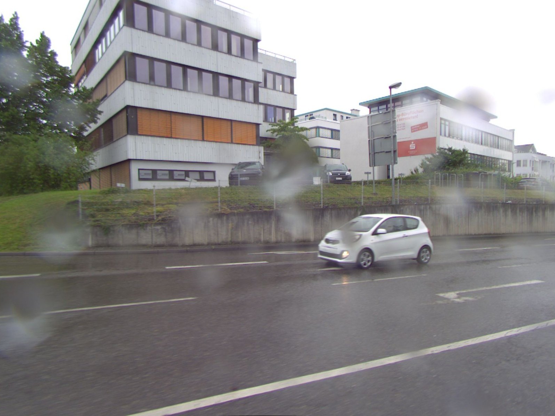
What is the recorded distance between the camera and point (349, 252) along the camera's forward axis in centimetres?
976

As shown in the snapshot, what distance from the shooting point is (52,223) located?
39.4 ft

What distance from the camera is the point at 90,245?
11545 mm

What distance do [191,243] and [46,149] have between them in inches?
369

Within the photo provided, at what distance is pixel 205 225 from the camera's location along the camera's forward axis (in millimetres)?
13297

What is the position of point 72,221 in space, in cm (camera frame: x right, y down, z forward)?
(-712, 46, 1157)

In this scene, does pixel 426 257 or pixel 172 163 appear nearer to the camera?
pixel 426 257

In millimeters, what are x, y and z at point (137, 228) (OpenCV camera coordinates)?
(-5102, 718, 12200)

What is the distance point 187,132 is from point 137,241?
42.2 feet

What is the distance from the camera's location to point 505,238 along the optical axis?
23.5m

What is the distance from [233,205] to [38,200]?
7.86 m

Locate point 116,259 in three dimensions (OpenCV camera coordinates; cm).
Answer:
(-572, 176, 1189)

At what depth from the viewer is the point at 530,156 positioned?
80994 mm

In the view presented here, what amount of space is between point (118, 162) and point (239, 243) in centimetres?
1376

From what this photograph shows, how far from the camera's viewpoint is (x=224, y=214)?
1367 centimetres

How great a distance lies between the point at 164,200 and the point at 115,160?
12066mm

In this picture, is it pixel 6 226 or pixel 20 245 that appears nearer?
pixel 20 245

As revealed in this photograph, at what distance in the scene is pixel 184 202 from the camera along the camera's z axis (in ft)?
45.5

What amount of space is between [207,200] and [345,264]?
7.16 metres

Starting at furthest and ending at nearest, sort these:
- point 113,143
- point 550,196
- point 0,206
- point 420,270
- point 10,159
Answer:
1. point 550,196
2. point 113,143
3. point 10,159
4. point 0,206
5. point 420,270

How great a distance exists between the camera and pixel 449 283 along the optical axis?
746 cm

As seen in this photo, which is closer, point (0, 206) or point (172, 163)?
point (0, 206)

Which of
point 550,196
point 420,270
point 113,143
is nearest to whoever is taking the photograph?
point 420,270
